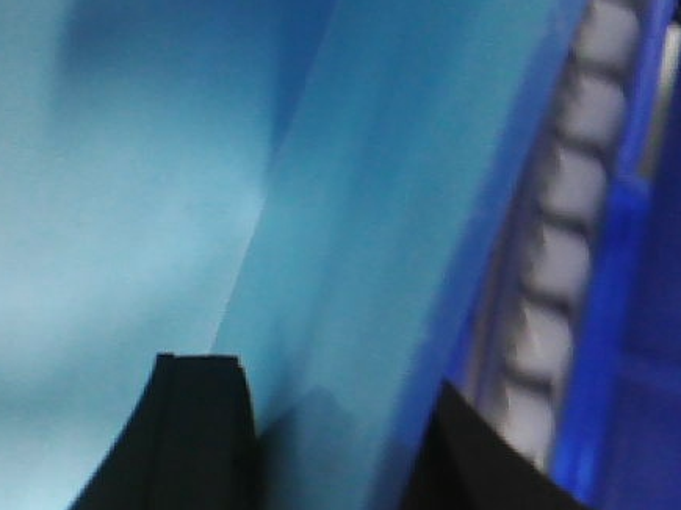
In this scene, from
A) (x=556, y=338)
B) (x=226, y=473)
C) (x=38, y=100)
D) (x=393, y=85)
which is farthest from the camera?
(x=556, y=338)

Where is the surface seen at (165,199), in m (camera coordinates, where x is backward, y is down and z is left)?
(-0.169, -0.012, 0.039)

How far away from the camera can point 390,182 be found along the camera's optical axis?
0.096 metres

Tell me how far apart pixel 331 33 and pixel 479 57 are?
0.301 feet

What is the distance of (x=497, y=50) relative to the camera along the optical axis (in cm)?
7.9

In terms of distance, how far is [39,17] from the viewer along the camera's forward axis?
0.155 metres

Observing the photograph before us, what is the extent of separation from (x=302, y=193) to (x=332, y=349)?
5.4 centimetres

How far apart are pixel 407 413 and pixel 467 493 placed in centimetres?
1.1

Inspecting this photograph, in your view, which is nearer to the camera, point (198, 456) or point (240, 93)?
point (198, 456)

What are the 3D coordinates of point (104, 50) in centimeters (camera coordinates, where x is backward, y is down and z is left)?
(-16.0, -4.4, 5.1)

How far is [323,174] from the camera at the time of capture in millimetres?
131

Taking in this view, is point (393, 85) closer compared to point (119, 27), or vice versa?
point (393, 85)

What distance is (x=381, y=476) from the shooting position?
0.074m

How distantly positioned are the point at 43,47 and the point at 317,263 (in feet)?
0.278

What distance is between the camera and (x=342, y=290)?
0.324 ft

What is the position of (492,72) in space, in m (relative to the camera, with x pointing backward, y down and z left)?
(-0.077, -0.018, -0.015)

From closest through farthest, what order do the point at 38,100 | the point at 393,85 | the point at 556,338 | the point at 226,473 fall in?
the point at 226,473, the point at 393,85, the point at 38,100, the point at 556,338

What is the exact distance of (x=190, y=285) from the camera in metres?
0.173

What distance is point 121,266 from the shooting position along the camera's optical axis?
168 mm

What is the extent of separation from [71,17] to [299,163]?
59 mm

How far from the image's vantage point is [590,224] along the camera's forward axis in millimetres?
324

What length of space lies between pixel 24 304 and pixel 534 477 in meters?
0.119

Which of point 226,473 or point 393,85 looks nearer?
point 226,473
